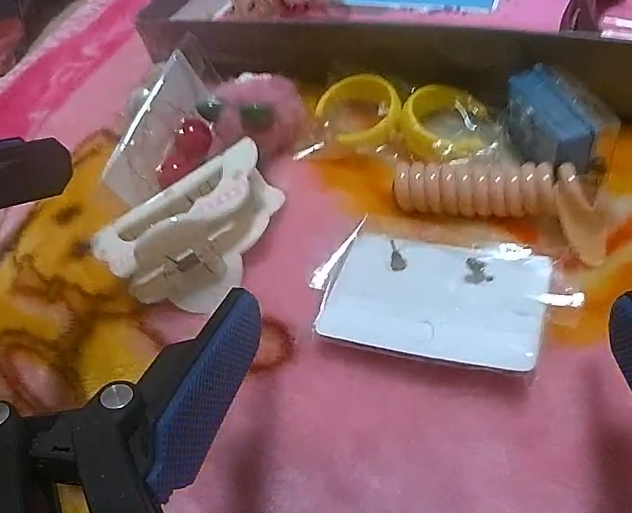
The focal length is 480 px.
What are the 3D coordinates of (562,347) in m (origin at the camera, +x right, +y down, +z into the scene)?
(0.070, 0.029, 0.127)

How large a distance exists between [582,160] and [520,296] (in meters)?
0.055

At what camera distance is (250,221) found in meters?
0.167

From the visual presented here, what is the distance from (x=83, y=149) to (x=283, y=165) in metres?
0.142

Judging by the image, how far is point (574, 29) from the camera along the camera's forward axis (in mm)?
188

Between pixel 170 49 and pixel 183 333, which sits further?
pixel 170 49

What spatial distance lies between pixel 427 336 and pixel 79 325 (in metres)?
0.144

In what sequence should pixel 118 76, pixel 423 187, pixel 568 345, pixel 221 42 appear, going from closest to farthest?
pixel 568 345, pixel 423 187, pixel 221 42, pixel 118 76

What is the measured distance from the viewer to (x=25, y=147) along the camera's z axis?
13.0cm

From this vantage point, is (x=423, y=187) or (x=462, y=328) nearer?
(x=462, y=328)

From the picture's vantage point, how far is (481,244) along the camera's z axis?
153 millimetres

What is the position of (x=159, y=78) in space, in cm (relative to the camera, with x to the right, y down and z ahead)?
(-7.1, -7.2, 19.1)

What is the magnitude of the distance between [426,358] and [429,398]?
13 mm

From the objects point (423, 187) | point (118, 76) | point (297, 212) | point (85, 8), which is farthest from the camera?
point (85, 8)

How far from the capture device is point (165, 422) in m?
0.080

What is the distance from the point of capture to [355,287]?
14.7 cm

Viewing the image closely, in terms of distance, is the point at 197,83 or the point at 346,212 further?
the point at 197,83

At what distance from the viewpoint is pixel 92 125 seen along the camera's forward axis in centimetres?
27.3

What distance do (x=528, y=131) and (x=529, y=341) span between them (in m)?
0.080

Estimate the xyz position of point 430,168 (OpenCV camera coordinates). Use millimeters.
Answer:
(39, -30, 159)

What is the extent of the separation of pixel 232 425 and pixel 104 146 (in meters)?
0.179

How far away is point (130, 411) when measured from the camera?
3.15 inches

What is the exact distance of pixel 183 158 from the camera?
194 millimetres
